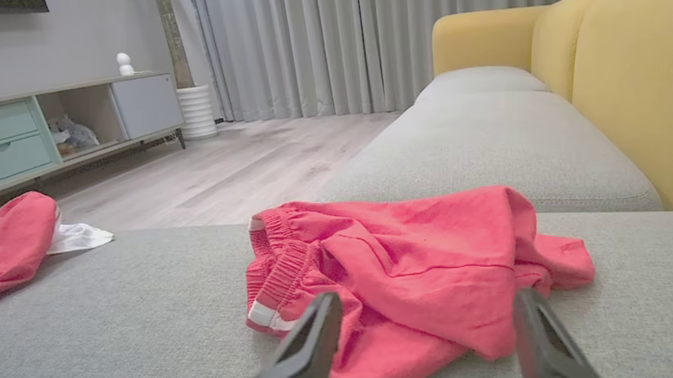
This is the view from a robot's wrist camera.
Seen from the camera, the point at 434,182 lies at a depth of 0.66 meters.
The point at 285,18 is at a depth of 3.89 meters.
Straight-line distance, the point at 246,123 to the point at 442,267: 4.02 meters.
The range from the camera to the point at 87,8 is 3.10 meters.
